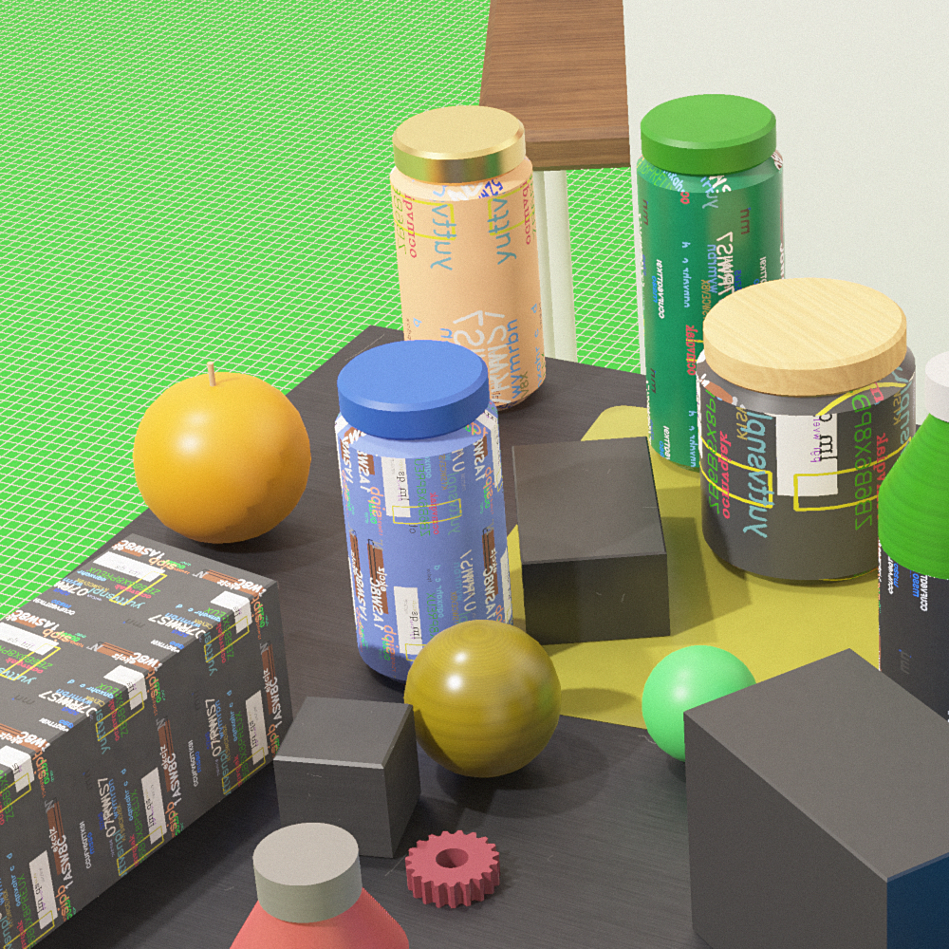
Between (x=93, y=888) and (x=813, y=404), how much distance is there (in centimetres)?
33.0

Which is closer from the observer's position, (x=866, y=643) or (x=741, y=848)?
(x=741, y=848)

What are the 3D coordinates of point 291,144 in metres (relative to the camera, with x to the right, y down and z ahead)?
(-0.195, -0.352, 3.196)

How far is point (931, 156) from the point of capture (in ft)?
5.177

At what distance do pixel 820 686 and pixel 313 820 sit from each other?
19.4cm

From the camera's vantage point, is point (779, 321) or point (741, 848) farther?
point (779, 321)

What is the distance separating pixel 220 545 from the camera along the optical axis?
4.089 feet

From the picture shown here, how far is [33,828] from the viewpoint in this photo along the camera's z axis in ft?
3.280

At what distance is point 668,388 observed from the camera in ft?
4.110

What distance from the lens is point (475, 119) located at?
1302mm

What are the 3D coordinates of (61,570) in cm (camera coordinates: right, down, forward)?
(-33.7, 7.9, 243.7)

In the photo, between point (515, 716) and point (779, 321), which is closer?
point (515, 716)

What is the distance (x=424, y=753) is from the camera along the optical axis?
1.101 metres

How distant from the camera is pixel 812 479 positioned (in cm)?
115.5

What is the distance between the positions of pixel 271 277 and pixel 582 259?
30.2 cm

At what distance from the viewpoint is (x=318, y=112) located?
10.734 feet

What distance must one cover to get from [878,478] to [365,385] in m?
0.212
